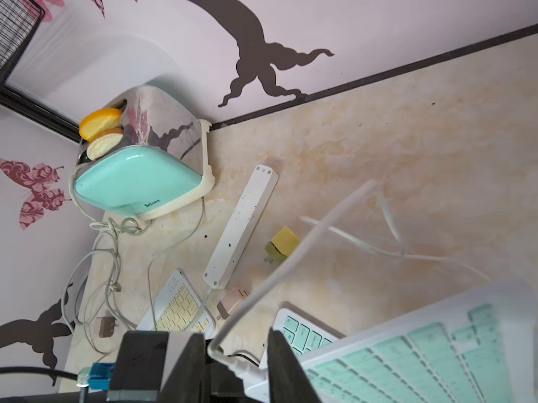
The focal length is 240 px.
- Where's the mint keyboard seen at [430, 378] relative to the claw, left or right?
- Going by the photo, right.
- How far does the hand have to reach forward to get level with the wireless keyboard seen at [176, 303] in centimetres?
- Close to 30.3 cm.
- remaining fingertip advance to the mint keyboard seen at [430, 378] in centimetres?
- About 4.3 cm, forward only.
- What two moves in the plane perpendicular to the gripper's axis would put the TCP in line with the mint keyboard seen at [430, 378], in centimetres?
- Go 13.8 cm right and 9.0 cm down.
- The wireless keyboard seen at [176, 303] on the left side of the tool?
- yes
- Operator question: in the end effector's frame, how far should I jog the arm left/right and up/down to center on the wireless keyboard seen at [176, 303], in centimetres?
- Go 12.2 cm left and 29.9 cm down.
